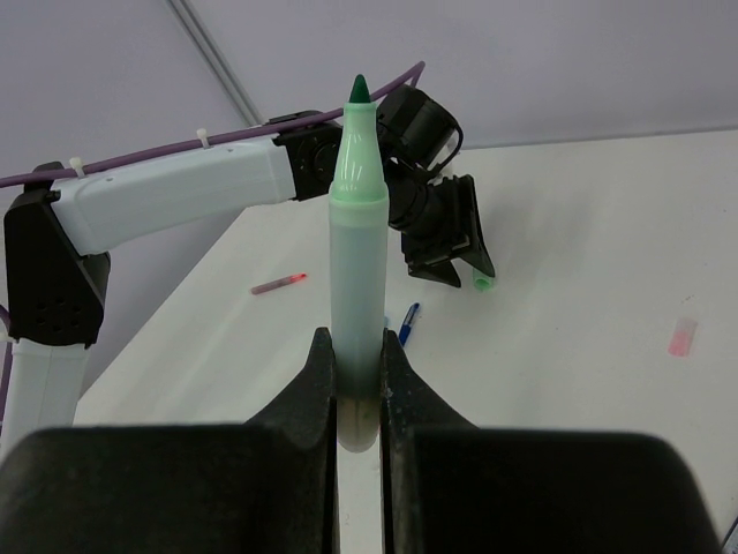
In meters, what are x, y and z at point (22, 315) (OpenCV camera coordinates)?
(-0.270, 0.029, 0.349)

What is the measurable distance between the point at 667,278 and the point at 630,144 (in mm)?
254

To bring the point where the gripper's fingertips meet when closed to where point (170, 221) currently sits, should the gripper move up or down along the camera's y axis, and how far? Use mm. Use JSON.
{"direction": "up", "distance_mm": 67}

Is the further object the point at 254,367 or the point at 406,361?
the point at 254,367

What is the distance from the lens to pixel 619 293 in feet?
1.564

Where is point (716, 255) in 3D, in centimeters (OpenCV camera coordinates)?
(36.3, -2.4, 46.1)

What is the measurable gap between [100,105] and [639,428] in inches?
35.86

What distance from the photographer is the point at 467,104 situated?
0.756m

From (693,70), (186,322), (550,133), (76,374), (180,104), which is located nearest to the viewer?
(76,374)

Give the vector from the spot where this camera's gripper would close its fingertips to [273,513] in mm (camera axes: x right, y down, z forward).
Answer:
(-6, 0, -109)

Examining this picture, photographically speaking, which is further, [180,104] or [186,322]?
[180,104]

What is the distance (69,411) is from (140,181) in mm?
234

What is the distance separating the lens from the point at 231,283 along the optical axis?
803 millimetres

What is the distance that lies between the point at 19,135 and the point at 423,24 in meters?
0.650

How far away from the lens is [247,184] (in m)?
0.370

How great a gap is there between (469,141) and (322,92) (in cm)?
30.5

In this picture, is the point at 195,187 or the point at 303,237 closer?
the point at 195,187

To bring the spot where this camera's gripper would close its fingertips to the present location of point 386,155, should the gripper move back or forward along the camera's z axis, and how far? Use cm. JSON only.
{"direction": "forward", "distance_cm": 26.5}

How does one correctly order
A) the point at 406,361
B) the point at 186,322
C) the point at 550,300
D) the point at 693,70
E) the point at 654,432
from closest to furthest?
the point at 406,361 → the point at 654,432 → the point at 550,300 → the point at 693,70 → the point at 186,322

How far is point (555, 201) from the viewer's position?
0.610 metres

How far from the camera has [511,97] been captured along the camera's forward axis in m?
0.713

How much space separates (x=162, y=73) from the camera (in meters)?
0.854

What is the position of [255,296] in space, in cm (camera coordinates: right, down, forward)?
(-18.4, 2.9, 74.5)

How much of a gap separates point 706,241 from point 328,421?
0.547 metres

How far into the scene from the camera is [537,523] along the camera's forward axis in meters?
0.030

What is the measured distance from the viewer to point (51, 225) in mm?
325

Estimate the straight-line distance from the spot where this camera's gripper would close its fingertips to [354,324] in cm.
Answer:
3.6
